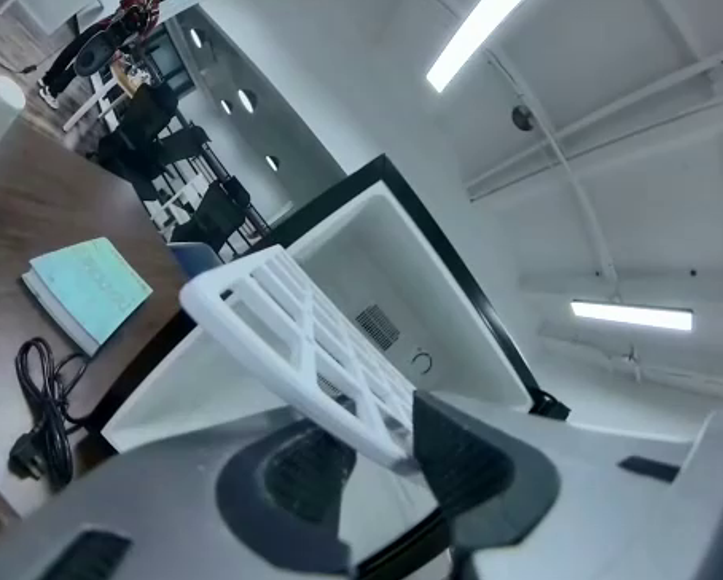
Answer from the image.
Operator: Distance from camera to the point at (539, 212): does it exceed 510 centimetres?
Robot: no
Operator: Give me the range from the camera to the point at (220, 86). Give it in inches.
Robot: Close to 157.1 inches.
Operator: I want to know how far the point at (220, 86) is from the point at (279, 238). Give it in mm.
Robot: roughly 6598 millimetres
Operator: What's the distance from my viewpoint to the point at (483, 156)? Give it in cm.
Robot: It's 239.5 centimetres away.
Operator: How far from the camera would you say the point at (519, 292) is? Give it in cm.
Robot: The camera is 305.4 centimetres from the point at (519, 292).
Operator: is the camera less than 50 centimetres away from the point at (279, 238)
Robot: yes
